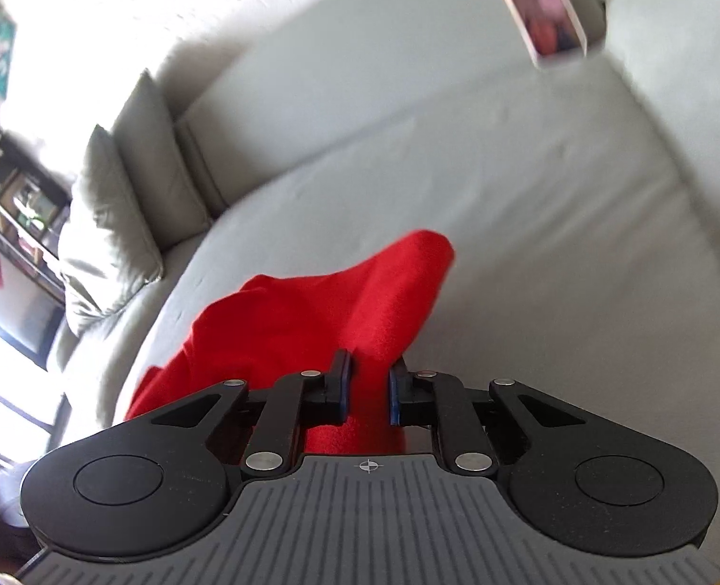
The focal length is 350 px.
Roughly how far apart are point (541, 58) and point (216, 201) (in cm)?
75.7

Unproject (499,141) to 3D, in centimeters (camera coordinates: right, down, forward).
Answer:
(13.2, -14.3, 29.8)

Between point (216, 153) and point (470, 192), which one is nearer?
point (470, 192)

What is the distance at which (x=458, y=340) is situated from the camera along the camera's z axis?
204 mm

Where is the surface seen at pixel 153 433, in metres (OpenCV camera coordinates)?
(-0.044, 0.030, 0.062)

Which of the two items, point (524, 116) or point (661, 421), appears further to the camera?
point (524, 116)

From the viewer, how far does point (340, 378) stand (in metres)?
0.10

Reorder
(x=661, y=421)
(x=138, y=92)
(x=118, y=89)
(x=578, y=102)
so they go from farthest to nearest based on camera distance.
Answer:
(x=118, y=89), (x=138, y=92), (x=578, y=102), (x=661, y=421)

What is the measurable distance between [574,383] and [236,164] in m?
0.77

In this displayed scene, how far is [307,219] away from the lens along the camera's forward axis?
43.3 centimetres

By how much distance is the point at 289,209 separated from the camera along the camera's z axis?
1.619 ft

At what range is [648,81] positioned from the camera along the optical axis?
21.8 cm

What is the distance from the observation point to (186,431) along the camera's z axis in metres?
0.07

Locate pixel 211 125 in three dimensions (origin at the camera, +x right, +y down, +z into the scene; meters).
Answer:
(-0.343, -0.376, 0.698)

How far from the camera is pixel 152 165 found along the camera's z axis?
0.72 meters

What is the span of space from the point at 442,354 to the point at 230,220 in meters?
0.57

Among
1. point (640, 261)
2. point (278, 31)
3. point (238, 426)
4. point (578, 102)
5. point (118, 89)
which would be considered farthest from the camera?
point (118, 89)

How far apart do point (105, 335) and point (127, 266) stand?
264 mm

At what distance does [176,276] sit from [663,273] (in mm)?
821

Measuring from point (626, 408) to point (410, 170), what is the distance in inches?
12.07

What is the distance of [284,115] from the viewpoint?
1.981 ft

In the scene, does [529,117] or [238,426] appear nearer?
[238,426]

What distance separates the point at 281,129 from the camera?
624 millimetres
